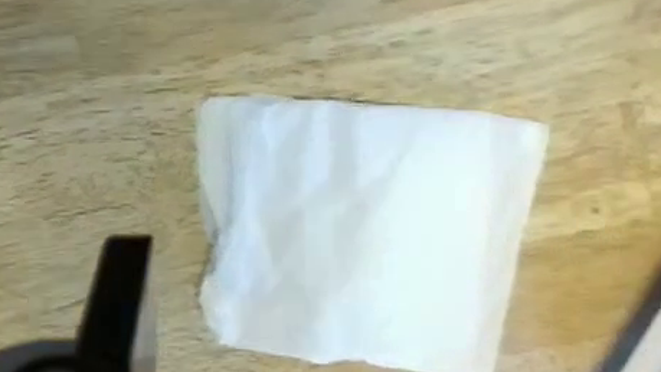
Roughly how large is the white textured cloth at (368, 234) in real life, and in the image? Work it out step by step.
Real span ≈ 15.8 cm
Edge pixels: (204, 218), (518, 249)
Apparent span = sqrt((518 - 204)^2 + (249 - 218)^2) = 316 px
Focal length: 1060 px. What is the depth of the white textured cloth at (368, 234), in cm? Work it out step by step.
Depth = focal length * real span / apparent span = 1060 * 15.8 / 316 = 53.0 cm
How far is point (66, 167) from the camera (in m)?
0.53
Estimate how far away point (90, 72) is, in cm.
50.8
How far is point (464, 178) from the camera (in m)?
0.52
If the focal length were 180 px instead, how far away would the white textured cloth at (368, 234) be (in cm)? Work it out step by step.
Depth = focal length * real span / apparent span = 180 * 15.8 / 316 = 9.0 cm
